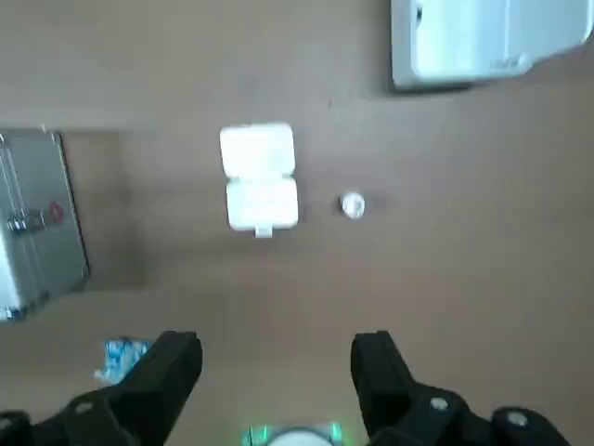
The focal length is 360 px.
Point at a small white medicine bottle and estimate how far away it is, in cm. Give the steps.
Location: (353, 206)
Edges: (351, 191), (351, 218)
Apparent size = 218 − 191 = 27 px
True size ≈ 4.1 cm
Distance = focal length × true size ÷ apparent size = 360 × 4.1 ÷ 27 = 54.7 cm
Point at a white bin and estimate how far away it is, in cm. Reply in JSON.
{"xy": [483, 41], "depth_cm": 50.7}
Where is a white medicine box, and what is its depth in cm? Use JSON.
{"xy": [260, 189], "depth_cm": 56.4}
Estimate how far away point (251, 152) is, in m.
0.550
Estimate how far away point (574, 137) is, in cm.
55.7
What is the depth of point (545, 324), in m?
0.635
